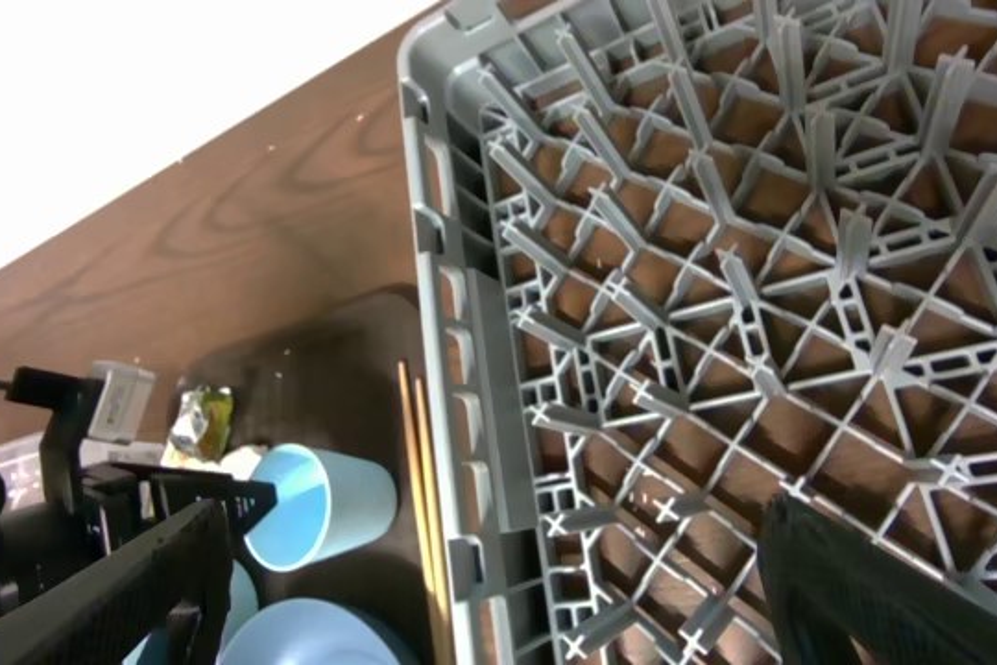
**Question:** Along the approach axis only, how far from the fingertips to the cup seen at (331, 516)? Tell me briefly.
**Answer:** It's 8.2 in.

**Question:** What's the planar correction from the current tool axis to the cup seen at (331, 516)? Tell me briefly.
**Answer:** The gripper should go 4.1 in left and 7.1 in down.

